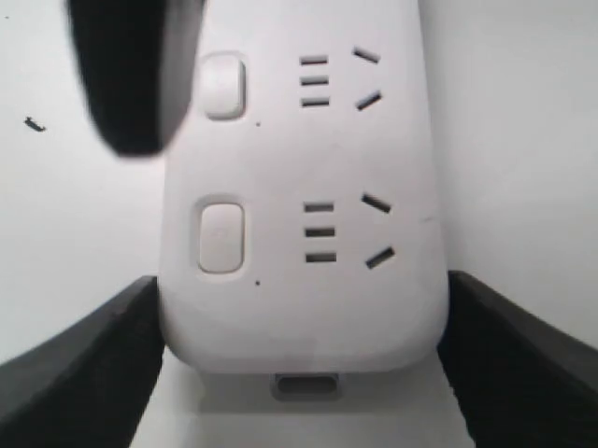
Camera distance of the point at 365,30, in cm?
Roughly 12.4 cm.
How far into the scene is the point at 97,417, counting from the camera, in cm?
Estimated at 8.5 cm.
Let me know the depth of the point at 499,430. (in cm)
It's about 9.2 cm away.
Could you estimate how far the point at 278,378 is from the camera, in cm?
The point at 278,378 sits about 13.0 cm away.
